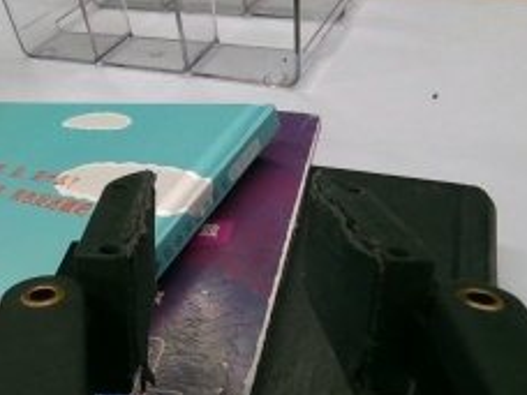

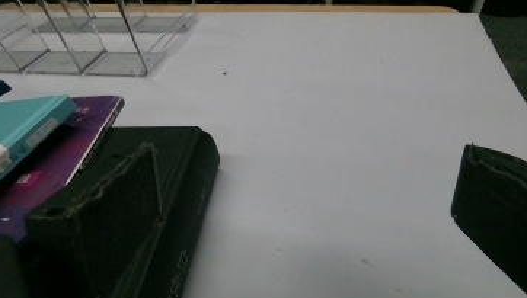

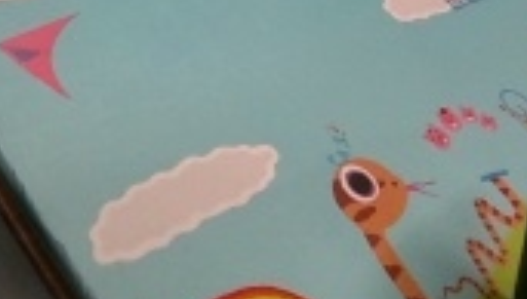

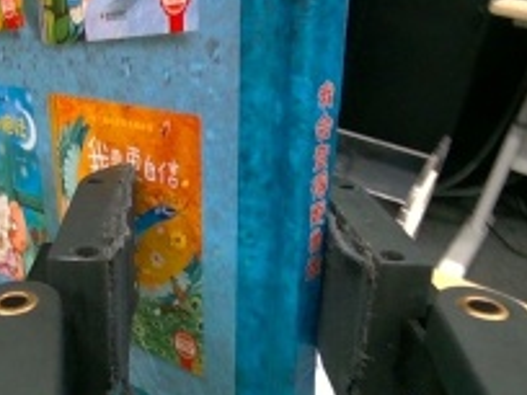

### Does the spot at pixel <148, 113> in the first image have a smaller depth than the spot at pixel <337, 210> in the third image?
No.

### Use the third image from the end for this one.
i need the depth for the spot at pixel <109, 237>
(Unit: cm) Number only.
6.9

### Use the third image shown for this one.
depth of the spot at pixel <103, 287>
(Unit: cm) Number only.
7.7

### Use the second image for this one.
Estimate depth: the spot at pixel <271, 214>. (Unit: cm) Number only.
19.5

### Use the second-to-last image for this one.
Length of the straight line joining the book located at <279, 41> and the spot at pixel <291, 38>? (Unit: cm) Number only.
0.3

